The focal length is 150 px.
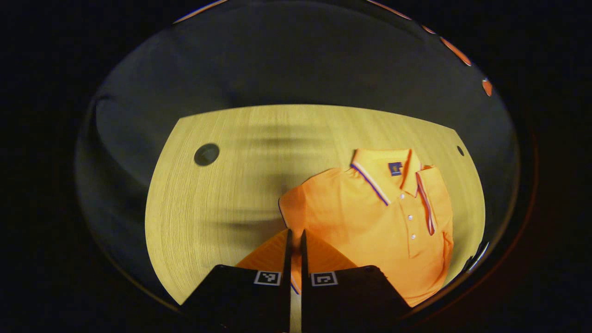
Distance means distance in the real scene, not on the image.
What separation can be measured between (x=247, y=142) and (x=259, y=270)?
25.8cm

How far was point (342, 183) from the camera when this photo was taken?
235mm

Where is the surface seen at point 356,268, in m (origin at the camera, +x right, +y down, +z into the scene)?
(0.035, 0.066, 0.062)

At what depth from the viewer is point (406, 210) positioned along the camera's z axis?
0.680 feet

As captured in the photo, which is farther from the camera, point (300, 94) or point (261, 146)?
point (300, 94)

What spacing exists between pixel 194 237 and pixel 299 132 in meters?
0.298

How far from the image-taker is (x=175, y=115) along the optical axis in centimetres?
30.9

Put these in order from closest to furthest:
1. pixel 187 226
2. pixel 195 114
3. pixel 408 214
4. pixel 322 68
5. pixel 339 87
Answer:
pixel 187 226, pixel 408 214, pixel 322 68, pixel 339 87, pixel 195 114

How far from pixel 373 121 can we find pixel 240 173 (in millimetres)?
357

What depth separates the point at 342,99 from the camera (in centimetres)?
33.4

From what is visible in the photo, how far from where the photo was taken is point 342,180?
23.8 cm

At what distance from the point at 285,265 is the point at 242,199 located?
16.1 cm

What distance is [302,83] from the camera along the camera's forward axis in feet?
0.942

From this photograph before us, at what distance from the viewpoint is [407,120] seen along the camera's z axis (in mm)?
375

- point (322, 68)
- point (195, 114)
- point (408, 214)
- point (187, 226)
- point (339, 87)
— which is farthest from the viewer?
point (195, 114)

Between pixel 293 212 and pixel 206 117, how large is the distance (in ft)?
1.176

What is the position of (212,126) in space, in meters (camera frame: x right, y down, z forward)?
(-0.201, -0.118, 0.303)

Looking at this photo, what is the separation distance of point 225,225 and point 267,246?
0.411 ft

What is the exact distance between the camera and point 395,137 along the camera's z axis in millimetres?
319

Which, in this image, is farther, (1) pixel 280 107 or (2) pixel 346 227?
(1) pixel 280 107

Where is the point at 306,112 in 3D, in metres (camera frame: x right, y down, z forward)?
(0.026, -0.159, 0.341)

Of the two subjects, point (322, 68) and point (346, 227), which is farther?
point (322, 68)

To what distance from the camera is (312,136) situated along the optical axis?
0.296 meters
